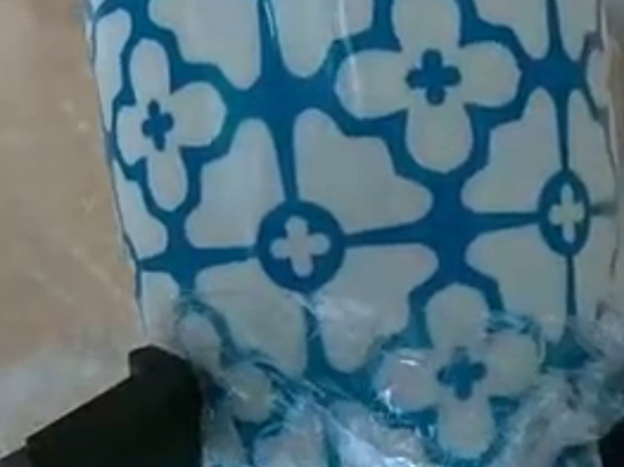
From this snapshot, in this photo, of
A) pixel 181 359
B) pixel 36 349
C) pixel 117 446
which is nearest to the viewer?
pixel 117 446

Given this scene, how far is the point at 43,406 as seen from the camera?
0.165 meters

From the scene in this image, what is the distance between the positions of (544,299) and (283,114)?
0.120 ft

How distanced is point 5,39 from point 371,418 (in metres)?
0.132

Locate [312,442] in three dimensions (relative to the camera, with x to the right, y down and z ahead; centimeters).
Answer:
(0.0, 2.5, 9.3)

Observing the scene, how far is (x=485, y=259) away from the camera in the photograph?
0.086 m

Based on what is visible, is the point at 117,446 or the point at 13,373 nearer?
the point at 117,446

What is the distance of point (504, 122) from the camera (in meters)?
0.086

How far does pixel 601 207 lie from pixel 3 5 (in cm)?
14.3

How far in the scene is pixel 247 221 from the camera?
0.090 meters

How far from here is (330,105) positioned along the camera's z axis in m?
0.084

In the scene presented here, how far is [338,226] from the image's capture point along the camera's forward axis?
0.086m

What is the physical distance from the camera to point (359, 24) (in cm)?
8.3

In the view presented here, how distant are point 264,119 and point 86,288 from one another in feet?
0.301

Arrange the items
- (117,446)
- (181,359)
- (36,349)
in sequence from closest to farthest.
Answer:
(117,446) → (181,359) → (36,349)

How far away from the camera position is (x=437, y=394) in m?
0.088

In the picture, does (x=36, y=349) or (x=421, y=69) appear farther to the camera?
(x=36, y=349)

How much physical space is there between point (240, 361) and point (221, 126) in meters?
0.028

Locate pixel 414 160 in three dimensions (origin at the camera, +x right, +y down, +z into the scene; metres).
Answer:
(0.011, -0.008, 0.085)

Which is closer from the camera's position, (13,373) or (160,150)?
(160,150)

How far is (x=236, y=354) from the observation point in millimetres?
93

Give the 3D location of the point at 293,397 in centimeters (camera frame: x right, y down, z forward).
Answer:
(-0.2, 2.0, 9.2)

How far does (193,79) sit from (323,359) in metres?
0.036
